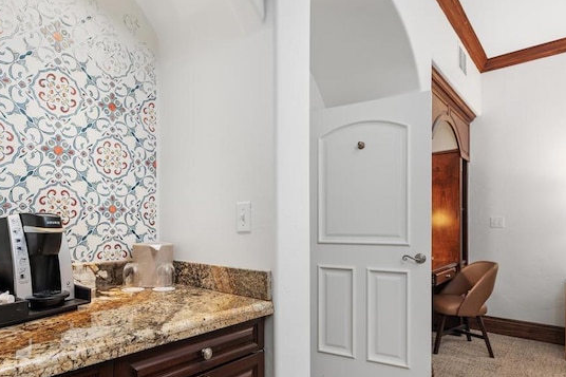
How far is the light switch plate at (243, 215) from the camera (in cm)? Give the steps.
Endpoints: (243, 201), (243, 233)
Physical span ~ 11.6 cm
Span in the image = 233 - 201 = 32 px
Focal length ~ 380 px
Depth = focal length * physical span / span in the image = 380 * 11.6 / 32 = 137.8 cm
